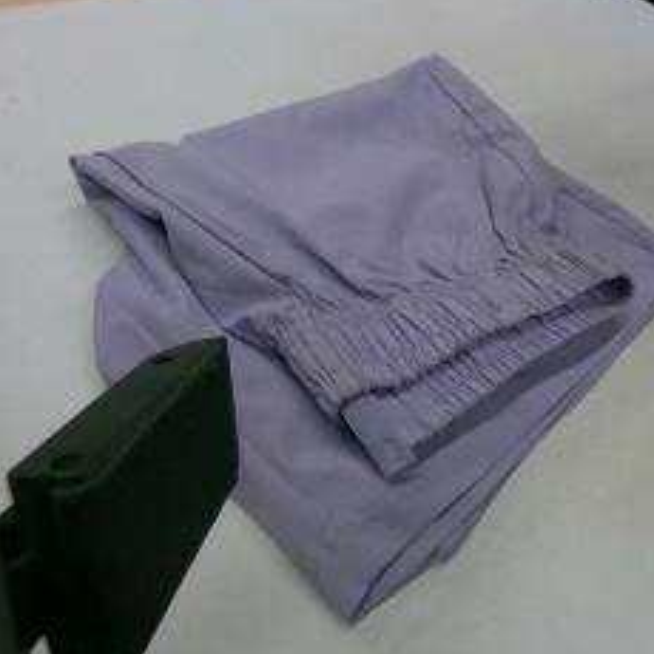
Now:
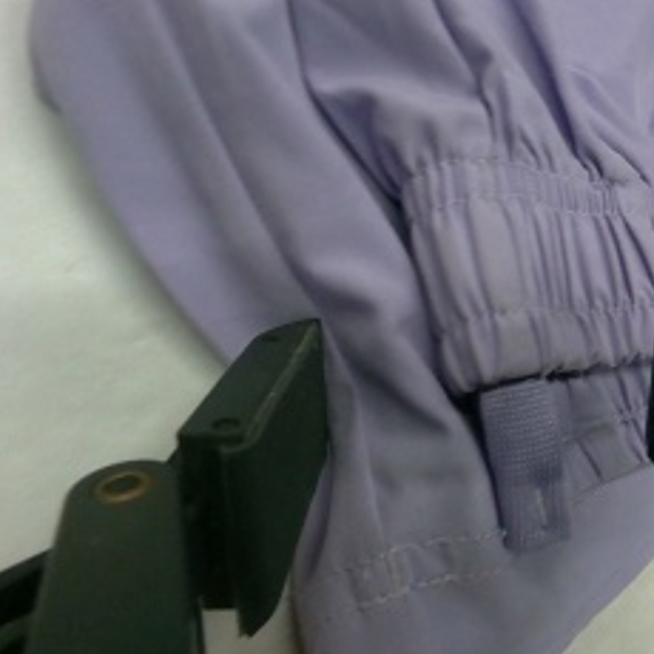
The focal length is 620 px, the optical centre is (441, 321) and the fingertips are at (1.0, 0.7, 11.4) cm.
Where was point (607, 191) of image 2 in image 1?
[385, 305]
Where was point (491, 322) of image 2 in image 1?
[330, 378]
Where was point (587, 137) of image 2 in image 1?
[364, 286]
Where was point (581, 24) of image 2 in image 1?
[352, 238]
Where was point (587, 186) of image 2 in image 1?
[373, 307]
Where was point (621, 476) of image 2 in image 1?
[447, 425]
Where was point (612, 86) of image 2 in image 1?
[379, 257]
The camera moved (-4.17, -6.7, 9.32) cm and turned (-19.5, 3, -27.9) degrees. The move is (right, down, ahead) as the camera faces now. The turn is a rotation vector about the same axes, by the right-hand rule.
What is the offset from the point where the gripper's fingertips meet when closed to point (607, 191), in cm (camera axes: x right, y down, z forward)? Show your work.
In image 1: (385, 305)
Lens distortion: small
Without the rotation = (385, 305) rotated by (19.5, -3, 27.9) degrees = (416, 56)
Disparity in x = 416 - 607 = -191 px
Pixels from centre = 416 - 441 = -25 px
Depth = (focal length · move right - pixels from centre · move ahead) / disparity = (620 · (-4.17) - (-25) · 9.32) / (-191) = (-2585.4 - (-233)) / (-191) = -2352.4 / (-191) = 12.3 cm
Right of the camera = (x - centre x) · depth / focal length = (607 - 441) · 12.3 / 620 = 3.3 cm
Down from the camera = (y - centre y) · depth / focal length = (191 - 321) · 12.3 / 620 = -2.6 cm
From the fingertips = (right, down, depth) - fingertips = (3.3, -2.6, 12.3) - (1.0, 0.7, 11.4) = (2.3, -3.3, 0.9) cm
Between the fingers? no
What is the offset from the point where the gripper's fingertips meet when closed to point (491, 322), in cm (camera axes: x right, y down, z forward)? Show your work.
In image 1: (330, 378)
Lens distortion: small
Without the rotation = (330, 378) rotated by (19.5, -3, 27.9) degrees = (330, 100)
Disparity in y = 100 - 322 = -222 px
Pixels from centre = 100 - 321 = -221 px
Depth = (focal length · move down - pixels from centre · move ahead) / disparity = (620 · (-6.7) - (-221) · 9.32) / (-222) = (-4154 - (-2059.72)) / (-222) = -2094.28 / (-222) = 9.4 cm
Right of the camera = (x - centre x) · depth / focal length = (491 - 441) · 9.4 / 620 = 0.8 cm
Down from the camera = (y - centre y) · depth / focal length = (322 - 321) · 9.4 / 620 = 0.0 cm
From the fingertips = (right, down, depth) - fingertips = (0.8, 0.0, 9.4) - (1.0, 0.7, 11.4) = (-0.2, -0.7, -2.0) cm
Between the fingers? maybe
